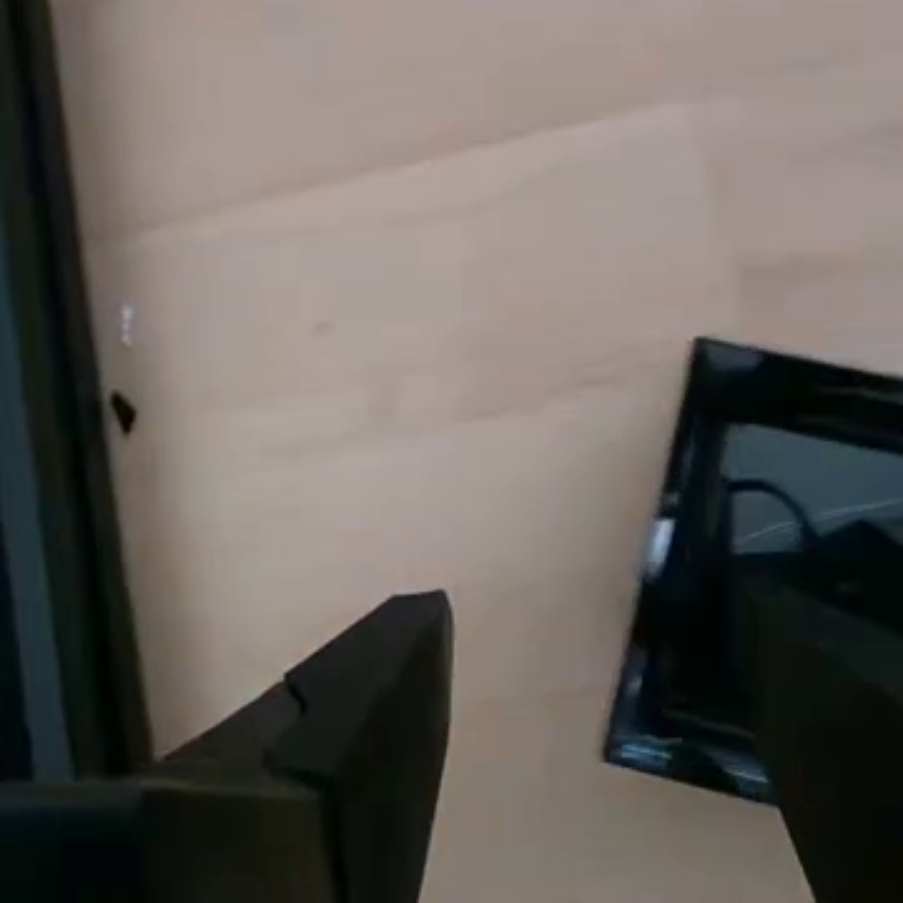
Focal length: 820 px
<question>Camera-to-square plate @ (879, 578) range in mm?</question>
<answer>About 125 mm.</answer>
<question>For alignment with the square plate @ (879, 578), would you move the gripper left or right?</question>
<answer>Right for the square plate @ (879, 578).</answer>
